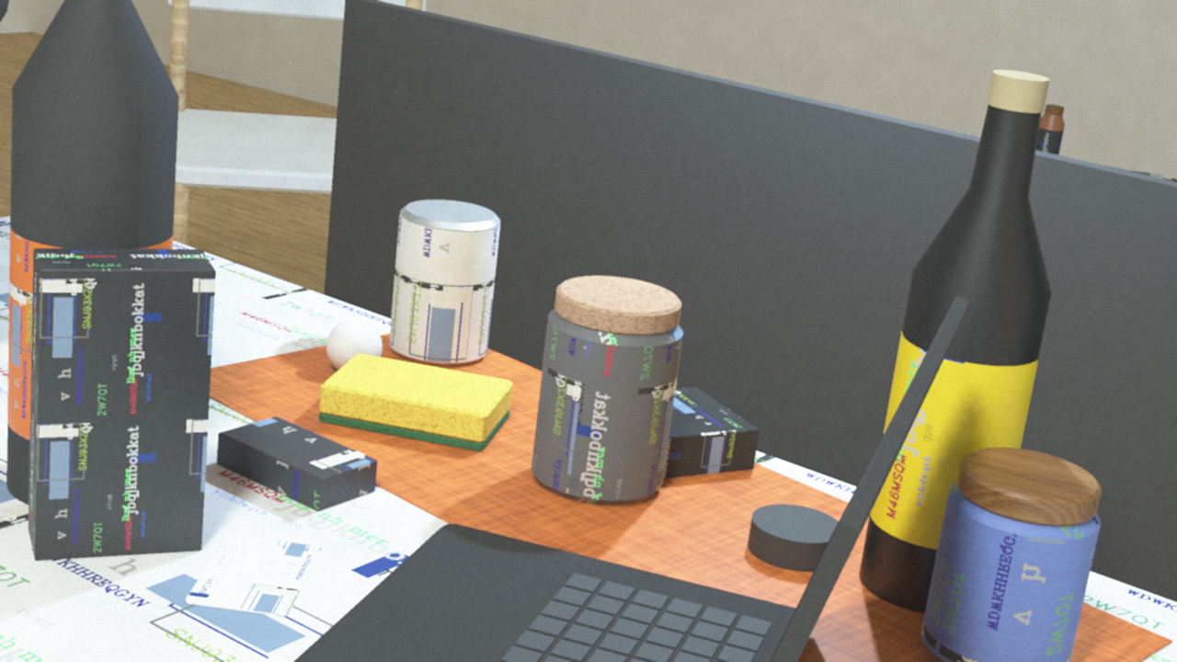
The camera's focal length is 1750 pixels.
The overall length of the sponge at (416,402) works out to 12 centimetres.
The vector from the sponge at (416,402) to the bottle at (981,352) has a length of 38 centimetres.
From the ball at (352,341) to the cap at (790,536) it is 37 centimetres.
